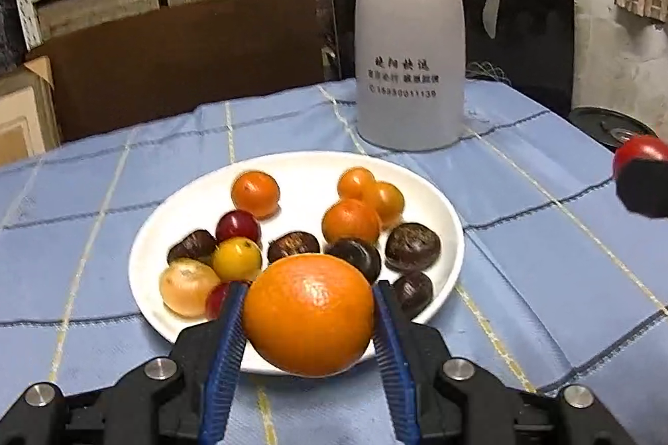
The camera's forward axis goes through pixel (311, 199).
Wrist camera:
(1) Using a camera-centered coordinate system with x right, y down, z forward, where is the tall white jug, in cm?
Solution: (10.6, -19.3, 39.6)
